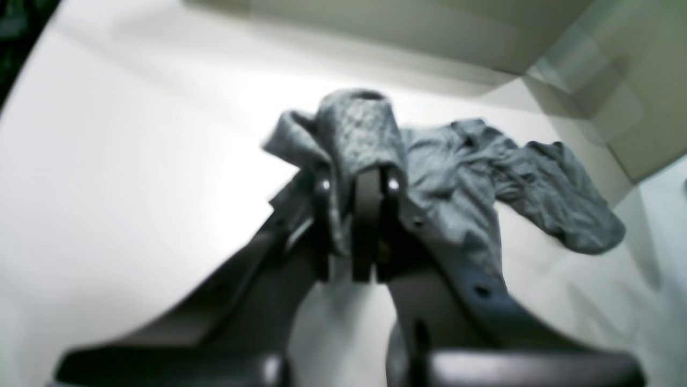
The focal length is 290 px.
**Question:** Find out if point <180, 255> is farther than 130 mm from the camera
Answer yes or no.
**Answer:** Yes

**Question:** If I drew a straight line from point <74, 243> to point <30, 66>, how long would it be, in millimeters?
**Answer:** 265 mm

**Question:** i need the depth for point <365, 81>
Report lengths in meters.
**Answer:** 0.53 m

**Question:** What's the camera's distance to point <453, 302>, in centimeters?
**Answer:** 6 cm

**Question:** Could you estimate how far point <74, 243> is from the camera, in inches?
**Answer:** 11 in

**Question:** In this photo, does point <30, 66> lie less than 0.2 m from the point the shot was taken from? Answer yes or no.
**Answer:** No

